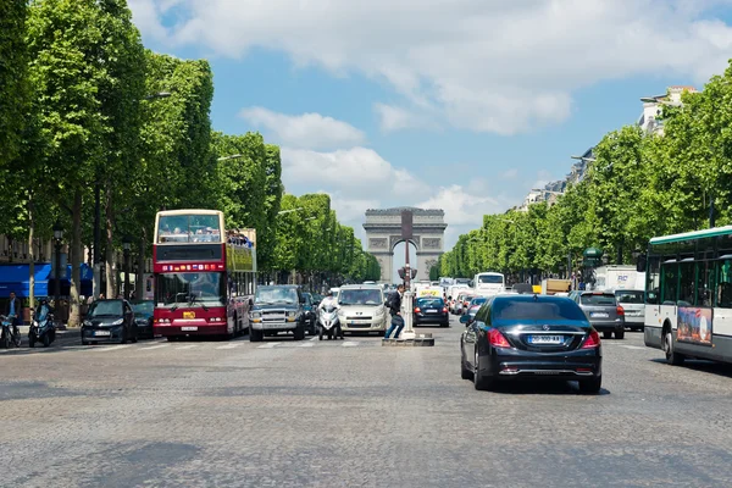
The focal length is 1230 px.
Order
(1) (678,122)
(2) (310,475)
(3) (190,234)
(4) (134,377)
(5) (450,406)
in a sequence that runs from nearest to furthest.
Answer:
(2) (310,475)
(5) (450,406)
(4) (134,377)
(3) (190,234)
(1) (678,122)

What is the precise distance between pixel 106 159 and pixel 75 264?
4576 mm

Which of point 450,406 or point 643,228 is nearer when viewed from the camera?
point 450,406

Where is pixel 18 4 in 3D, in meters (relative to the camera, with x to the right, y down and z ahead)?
(-8.58, -5.92, 30.52)

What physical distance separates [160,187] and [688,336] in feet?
117

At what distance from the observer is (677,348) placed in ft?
82.5

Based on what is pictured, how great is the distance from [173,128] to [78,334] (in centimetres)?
1527

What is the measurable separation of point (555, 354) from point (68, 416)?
6740mm

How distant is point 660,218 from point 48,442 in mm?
51731

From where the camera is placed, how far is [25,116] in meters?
35.6

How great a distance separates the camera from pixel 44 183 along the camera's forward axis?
42.3 meters

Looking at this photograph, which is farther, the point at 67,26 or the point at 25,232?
the point at 25,232

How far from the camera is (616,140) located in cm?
7506

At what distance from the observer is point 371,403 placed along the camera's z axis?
15734 millimetres

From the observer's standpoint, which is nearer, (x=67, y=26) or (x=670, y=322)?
(x=670, y=322)

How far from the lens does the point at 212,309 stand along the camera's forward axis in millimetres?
39250

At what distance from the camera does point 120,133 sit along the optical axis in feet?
149

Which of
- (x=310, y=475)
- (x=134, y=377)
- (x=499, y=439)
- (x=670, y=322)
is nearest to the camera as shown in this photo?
(x=310, y=475)

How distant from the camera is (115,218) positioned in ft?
193

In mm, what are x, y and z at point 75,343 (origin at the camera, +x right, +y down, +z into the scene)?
(-9381, 3206, 39812)

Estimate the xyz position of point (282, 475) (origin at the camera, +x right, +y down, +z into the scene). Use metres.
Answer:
(-0.64, 1.77, 9.48)

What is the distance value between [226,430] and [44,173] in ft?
98.2

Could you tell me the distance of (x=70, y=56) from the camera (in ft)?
139
